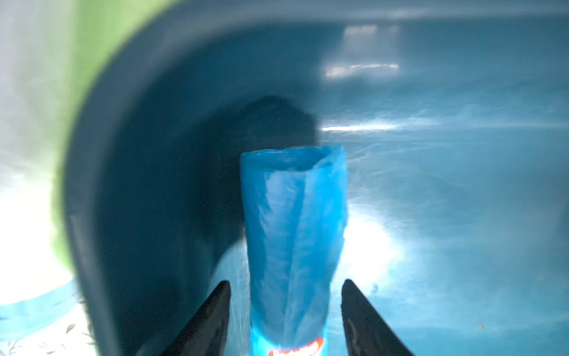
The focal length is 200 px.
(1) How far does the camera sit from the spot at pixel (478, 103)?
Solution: 9.7 centimeters.
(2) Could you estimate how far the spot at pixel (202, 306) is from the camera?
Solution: 7.6 centimeters.
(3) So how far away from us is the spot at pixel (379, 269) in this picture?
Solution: 12.5 centimeters.
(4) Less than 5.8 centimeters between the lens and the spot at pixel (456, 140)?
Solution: No.
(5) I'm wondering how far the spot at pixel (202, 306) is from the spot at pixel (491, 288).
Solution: 17.9 centimeters.
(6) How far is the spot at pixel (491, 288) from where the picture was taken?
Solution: 13.2 centimeters.
